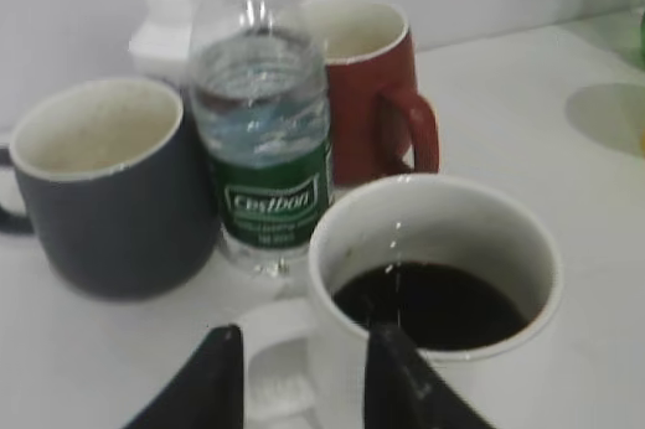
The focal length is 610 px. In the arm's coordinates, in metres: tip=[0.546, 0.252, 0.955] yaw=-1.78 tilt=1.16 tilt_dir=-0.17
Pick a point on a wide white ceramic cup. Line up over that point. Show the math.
Wide white ceramic cup: pixel (305, 349)
Going straight down, the gripper lands: below the image
Gap right in the image: about -0.005 m
Gap up in the image: about 0.061 m
Image right, in the arm's axes = (cos(yaw), sin(yaw)) = (cos(-1.78), sin(-1.78)) = (-0.208, -0.978)
Image up, in the arm's axes = (-sin(yaw), cos(yaw)) = (0.978, -0.208)
Move = gap right * image right + gap up * image up = -0.005 * (-0.208, -0.978) + 0.061 * (0.978, -0.208) = (0.061, -0.008) m
New position = tip + move = (0.546, 0.252) + (0.061, -0.008) = (0.607, 0.244) m
Length of the move = sqrt(0.061^2 + (-0.008)^2) = 0.062 m
Already lined up (within 0.02 m)? 0.062 >= 0.02, so no
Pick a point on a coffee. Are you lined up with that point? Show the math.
Coffee: pixel (445, 308)
Going straight down, the gripper lands: below the image
Gap right in the image: about 0.049 m
Gap up in the image: about 0.076 m
Image right, in the arm's axes = (cos(yaw), sin(yaw)) = (cos(-1.78), sin(-1.78)) = (-0.208, -0.978)
Image up, in the arm's axes = (-sin(yaw), cos(yaw)) = (0.978, -0.208)
Move = gap right * image right + gap up * image up = 0.049 * (-0.208, -0.978) + 0.076 * (0.978, -0.208) = (0.064, -0.064) m
New position = tip + move = (0.546, 0.252) + (0.064, -0.064) = (0.610, 0.188) m
Length of the move = sqrt(0.064^2 + (-0.064)^2) = 0.091 m
Lined up (within 0.02 m)? 0.091 >= 0.02, so no
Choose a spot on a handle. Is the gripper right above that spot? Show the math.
Handle: pixel (280, 392)
Going straight down, the gripper lands: below the image
Gap right in the image: about -0.015 m
Gap up in the image: about 0.051 m
Image right, in the arm's axes = (cos(yaw), sin(yaw)) = (cos(-1.78), sin(-1.78)) = (-0.208, -0.978)
Image up, in the arm's axes = (-sin(yaw), cos(yaw)) = (0.978, -0.208)
Move = gap right * image right + gap up * image up = -0.015 * (-0.208, -0.978) + 0.051 * (0.978, -0.208) = (0.053, 0.004) m
New position = tip + move = (0.546, 0.252) + (0.053, 0.004) = (0.599, 0.256) m
Length of the move = sqrt(0.053^2 + 0.004^2) = 0.053 m
Lined up (within 0.02 m)? 0.053 >= 0.02, so no
